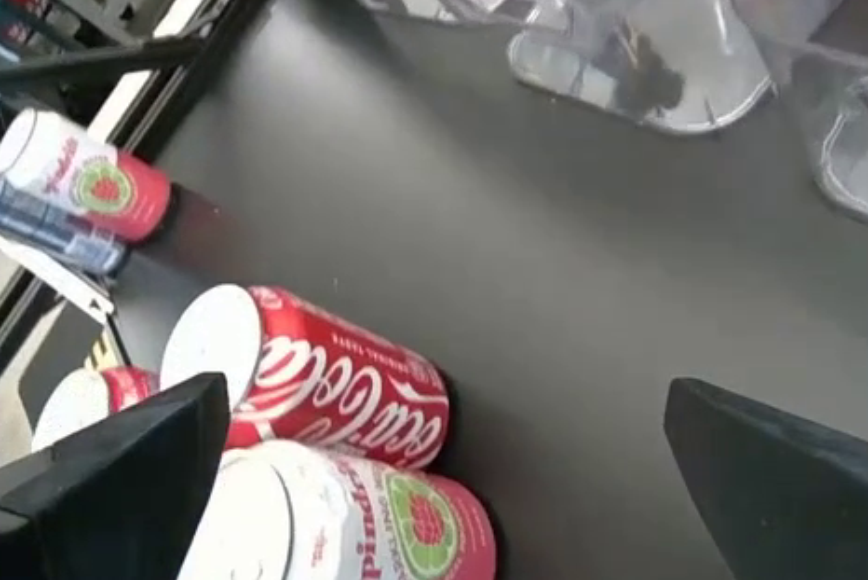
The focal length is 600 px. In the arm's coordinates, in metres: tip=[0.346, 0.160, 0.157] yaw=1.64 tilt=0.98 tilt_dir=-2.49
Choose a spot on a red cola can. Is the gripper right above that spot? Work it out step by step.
Red cola can: at (343, 394)
Going straight down, the gripper lands at: (692, 470)
Gap right in the picture ≈ -0.096 m
Gap up in the picture ≈ 0.027 m
Picture right, in the arm's axes = (cos(yaw), sin(yaw)) = (cos(1.64), sin(1.64)) = (-0.069, 0.998)
Picture up, in the arm's axes = (-sin(yaw), cos(yaw)) = (-0.998, -0.069)
Move = gap right × picture right + gap up × picture up = -0.096 × (-0.069, 0.998) + 0.027 × (-0.998, -0.069) = (-0.020, -0.098) m
Target = tip + move = (0.346, 0.160) + (-0.020, -0.098) = (0.326, 0.062) m
Distance to move = √((-0.020)² + (-0.098)²) = 0.100 m
Lined up (within 0.02 m)? 0.100 ≥ 0.02, so no
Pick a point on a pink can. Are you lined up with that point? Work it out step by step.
Pink can: at (354, 532)
Going straight down, the gripper lands at: (692, 470)
Gap right in the picture ≈ -0.074 m
Gap up in the picture ≈ -0.022 m
Picture right, in the arm's axes = (cos(yaw), sin(yaw)) = (cos(1.64), sin(1.64)) = (-0.069, 0.998)
Picture up, in the arm's axes = (-sin(yaw), cos(yaw)) = (-0.998, -0.069)
Move = gap right × picture right + gap up × picture up = -0.074 × (-0.069, 0.998) + (-0.022) × (-0.998, -0.069) = (0.027, -0.072) m
Target = tip + move = (0.346, 0.160) + (0.027, -0.072) = (0.373, 0.088) m
Distance to move = √(0.027² + (-0.072)²) = 0.077 m
Lined up (within 0.02 m)? 0.077 ≥ 0.02, so no
